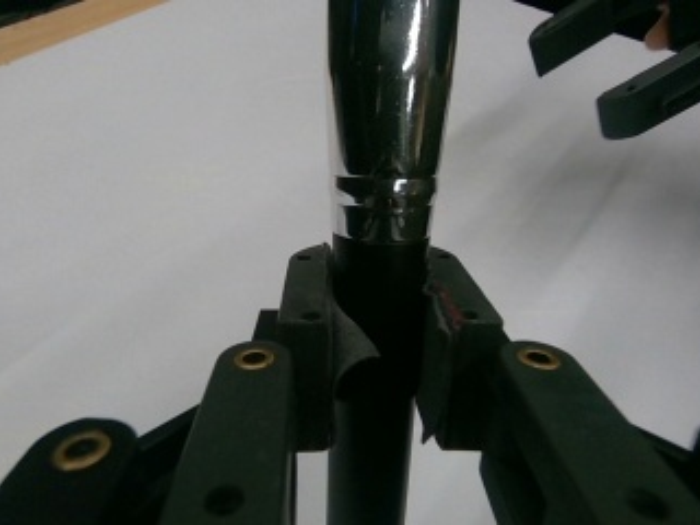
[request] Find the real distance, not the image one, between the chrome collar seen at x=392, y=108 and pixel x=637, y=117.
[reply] In the real scene, the chrome collar seen at x=392, y=108 and pixel x=637, y=117 are separated by 16 cm, point to point.
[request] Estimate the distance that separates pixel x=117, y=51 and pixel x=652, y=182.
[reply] The straight-line distance between pixel x=117, y=51 and pixel x=652, y=182 is 39 cm.
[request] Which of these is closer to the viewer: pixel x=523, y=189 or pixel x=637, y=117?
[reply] Of pixel x=523, y=189 and pixel x=637, y=117, the camera is closer to pixel x=637, y=117.
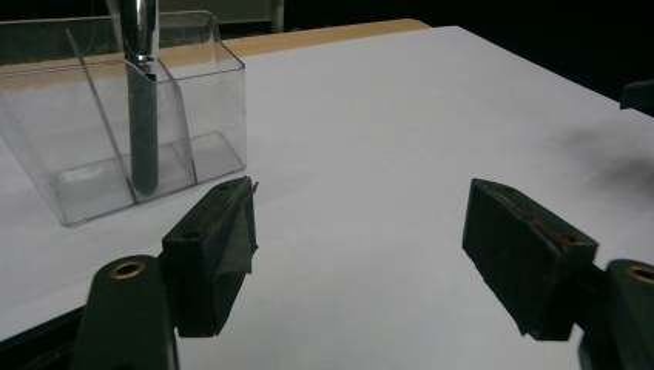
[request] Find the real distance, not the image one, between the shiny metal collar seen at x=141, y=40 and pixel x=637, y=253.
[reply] In the real scene, the shiny metal collar seen at x=141, y=40 and pixel x=637, y=253 are separated by 39 cm, point to point.
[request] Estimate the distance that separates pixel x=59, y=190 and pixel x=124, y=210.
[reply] The straight-line distance between pixel x=59, y=190 and pixel x=124, y=210 is 4 cm.
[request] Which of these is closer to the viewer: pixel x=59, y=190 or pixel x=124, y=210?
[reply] Of pixel x=59, y=190 and pixel x=124, y=210, the camera is closer to pixel x=59, y=190.
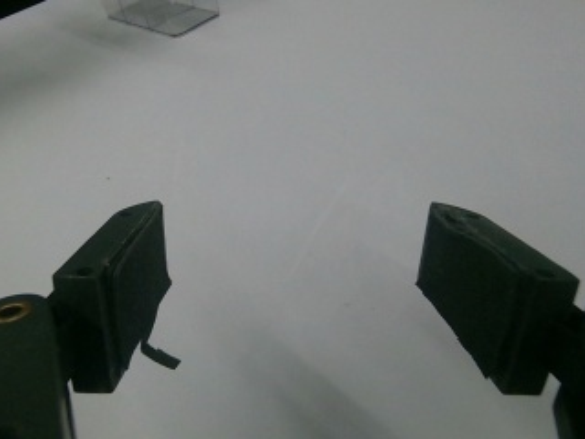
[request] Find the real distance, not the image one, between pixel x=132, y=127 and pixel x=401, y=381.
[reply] In the real scene, pixel x=132, y=127 and pixel x=401, y=381 are separated by 22 cm, point to point.
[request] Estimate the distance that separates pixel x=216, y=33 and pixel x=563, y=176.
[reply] The straight-line distance between pixel x=216, y=33 and pixel x=563, y=176 is 29 cm.
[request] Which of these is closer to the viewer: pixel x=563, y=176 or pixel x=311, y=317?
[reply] Of pixel x=563, y=176 and pixel x=311, y=317, the camera is closer to pixel x=311, y=317.
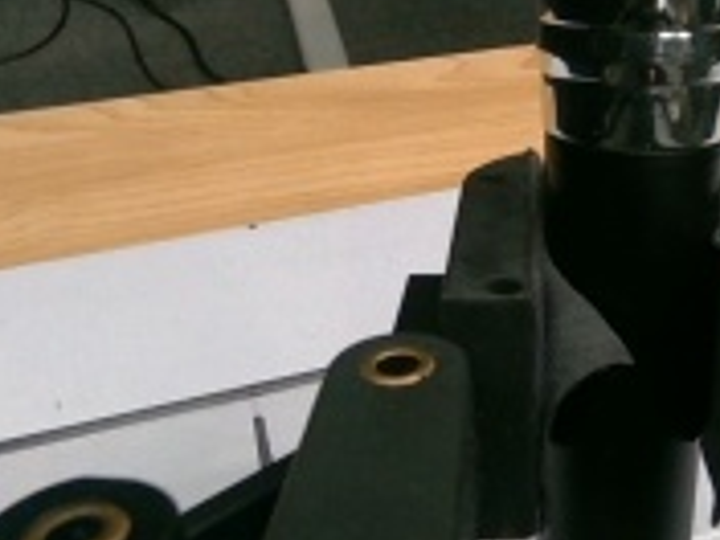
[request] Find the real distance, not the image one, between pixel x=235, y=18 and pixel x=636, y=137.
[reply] In the real scene, pixel x=235, y=18 and pixel x=636, y=137 are separated by 156 cm, point to point.
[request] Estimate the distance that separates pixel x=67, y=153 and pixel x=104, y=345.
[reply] The straight-line distance between pixel x=67, y=153 and pixel x=104, y=345 is 11 cm.
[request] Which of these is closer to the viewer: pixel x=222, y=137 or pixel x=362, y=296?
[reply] Of pixel x=222, y=137 and pixel x=362, y=296, the camera is closer to pixel x=362, y=296.
